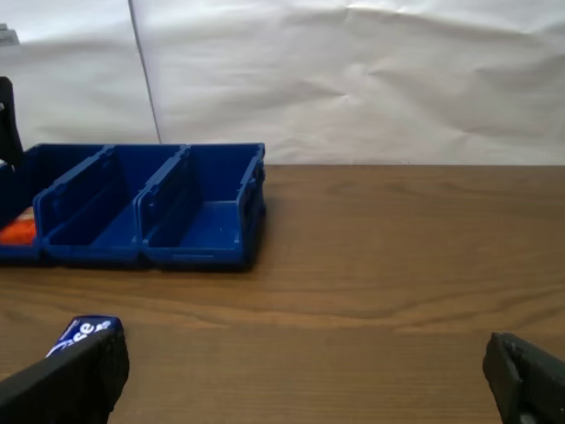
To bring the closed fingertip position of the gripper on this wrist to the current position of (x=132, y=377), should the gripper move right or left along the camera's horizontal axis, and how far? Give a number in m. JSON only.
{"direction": "left", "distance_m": 0.119}

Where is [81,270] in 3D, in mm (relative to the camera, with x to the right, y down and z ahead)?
(-207, 61, 413)

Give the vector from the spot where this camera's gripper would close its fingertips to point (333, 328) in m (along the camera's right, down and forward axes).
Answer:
(0.036, 0.066, 0.222)

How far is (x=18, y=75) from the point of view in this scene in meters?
0.595

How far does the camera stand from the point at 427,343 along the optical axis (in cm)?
29.9

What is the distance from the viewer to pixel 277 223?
47.3 cm

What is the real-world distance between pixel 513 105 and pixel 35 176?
0.640 metres

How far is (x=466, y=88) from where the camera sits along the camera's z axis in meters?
0.518

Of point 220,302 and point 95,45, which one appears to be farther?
point 95,45

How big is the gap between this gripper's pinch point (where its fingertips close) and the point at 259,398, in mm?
198

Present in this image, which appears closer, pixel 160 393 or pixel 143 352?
pixel 160 393

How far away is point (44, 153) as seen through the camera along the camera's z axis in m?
0.500

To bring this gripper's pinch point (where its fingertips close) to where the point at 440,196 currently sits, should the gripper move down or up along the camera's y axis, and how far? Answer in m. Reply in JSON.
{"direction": "up", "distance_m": 0.053}

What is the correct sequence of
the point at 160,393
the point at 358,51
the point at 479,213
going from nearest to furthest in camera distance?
the point at 160,393 < the point at 479,213 < the point at 358,51

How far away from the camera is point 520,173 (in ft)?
1.834

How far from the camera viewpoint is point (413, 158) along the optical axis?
577 millimetres

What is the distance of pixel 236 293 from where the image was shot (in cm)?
36.7

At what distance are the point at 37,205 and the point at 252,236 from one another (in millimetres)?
203

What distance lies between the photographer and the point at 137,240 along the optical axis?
1.217 feet

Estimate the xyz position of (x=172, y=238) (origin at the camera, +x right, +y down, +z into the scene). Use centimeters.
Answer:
(-11.6, 2.8, 42.0)

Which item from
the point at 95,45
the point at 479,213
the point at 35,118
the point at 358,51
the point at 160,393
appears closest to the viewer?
the point at 160,393

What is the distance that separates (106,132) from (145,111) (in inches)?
3.14

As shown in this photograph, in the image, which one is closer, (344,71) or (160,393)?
(160,393)

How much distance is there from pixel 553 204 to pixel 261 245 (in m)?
0.381

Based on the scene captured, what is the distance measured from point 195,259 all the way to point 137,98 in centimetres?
32.2

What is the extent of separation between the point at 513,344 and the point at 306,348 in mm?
235

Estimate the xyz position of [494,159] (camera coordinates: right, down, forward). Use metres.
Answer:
(0.327, -0.081, 0.569)
